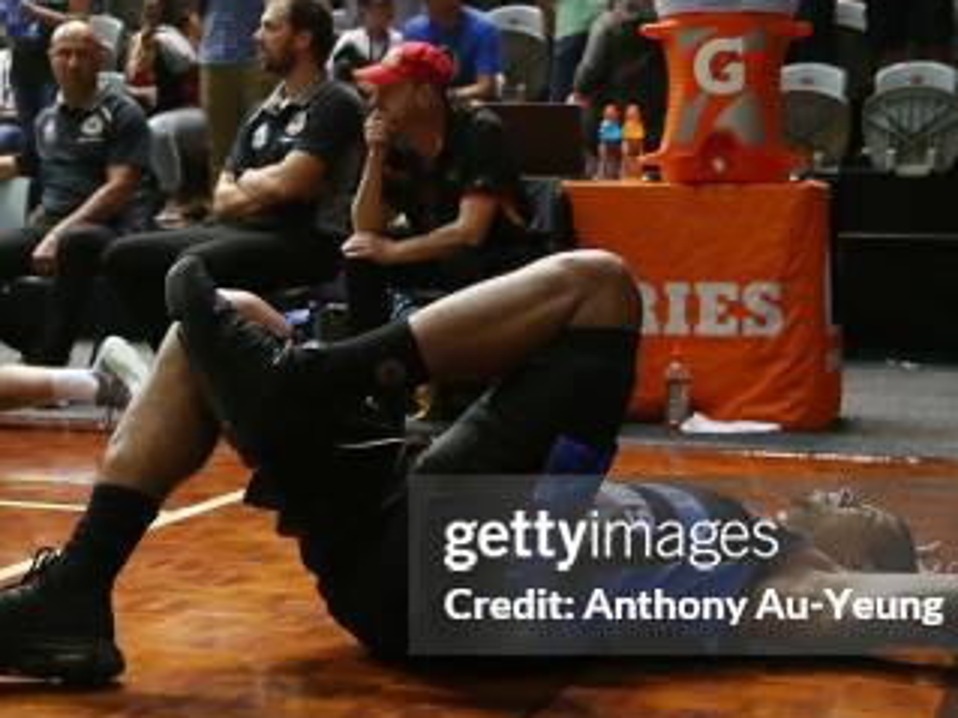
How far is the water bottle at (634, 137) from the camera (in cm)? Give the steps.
Endpoints: (633, 104), (632, 179)
Actual size ≈ 29.8 cm
Size in the image = √((633 − 632)² + (179 − 104)²) = 75 px
Focal length ≈ 2290 px
Distance = focal length × actual size ÷ size in the image = 2290 × 29.8 ÷ 75 = 909.9 cm
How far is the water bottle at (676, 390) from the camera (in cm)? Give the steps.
Endpoints: (678, 359), (677, 430)
Actual size ≈ 26.2 cm
Size in the image = √((678 − 677)² + (430 − 359)²) = 71 px
Distance = focal length × actual size ÷ size in the image = 2290 × 26.2 ÷ 71 = 845.0 cm
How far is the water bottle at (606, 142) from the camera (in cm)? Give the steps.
Endpoints: (609, 106), (607, 179)
Actual size ≈ 28.8 cm
Size in the image = √((609 − 607)² + (179 − 106)²) = 73 px
Distance = focal length × actual size ÷ size in the image = 2290 × 28.8 ÷ 73 = 903.5 cm
